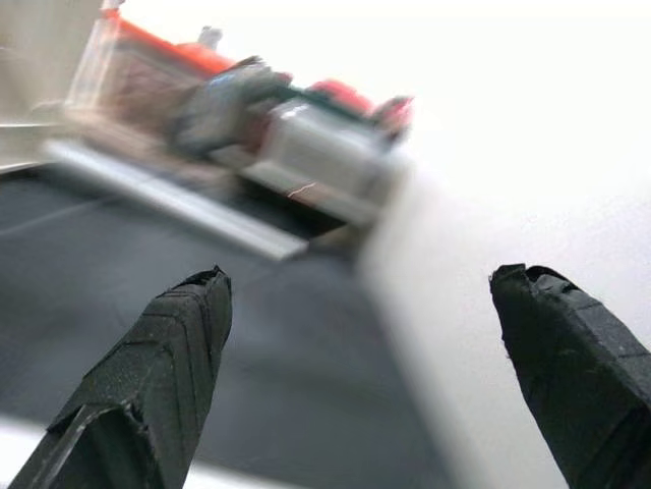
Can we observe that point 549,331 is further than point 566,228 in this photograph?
No

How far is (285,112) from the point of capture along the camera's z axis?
31.40 inches

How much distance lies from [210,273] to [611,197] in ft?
1.256

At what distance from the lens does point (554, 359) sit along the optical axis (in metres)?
0.077

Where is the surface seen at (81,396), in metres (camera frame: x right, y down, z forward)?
(-0.036, 0.023, 0.059)

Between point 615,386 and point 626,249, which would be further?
point 626,249

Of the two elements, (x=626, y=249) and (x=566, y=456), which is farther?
(x=626, y=249)

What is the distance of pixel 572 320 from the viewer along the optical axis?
7.4 centimetres

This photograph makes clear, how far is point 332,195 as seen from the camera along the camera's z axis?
83.2 cm

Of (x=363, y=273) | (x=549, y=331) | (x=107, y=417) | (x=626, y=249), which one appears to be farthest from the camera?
(x=363, y=273)

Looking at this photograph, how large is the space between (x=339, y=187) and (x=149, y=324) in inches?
31.45

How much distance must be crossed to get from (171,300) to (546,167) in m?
0.467

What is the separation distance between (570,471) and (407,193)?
0.724 meters

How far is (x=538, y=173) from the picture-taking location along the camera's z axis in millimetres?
459

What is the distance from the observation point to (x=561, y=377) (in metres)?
0.076

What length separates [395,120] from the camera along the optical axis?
874 millimetres

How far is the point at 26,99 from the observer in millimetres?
448

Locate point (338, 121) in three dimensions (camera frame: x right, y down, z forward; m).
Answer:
(0.022, -0.244, 0.840)

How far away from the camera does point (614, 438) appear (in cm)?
6.4

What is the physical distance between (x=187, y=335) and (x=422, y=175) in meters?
0.721

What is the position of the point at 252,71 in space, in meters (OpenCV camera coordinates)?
(-0.205, -0.464, 1.122)

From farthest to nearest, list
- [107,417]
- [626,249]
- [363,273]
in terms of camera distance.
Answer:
[363,273] > [626,249] > [107,417]

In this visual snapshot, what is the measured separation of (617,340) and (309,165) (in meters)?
0.798
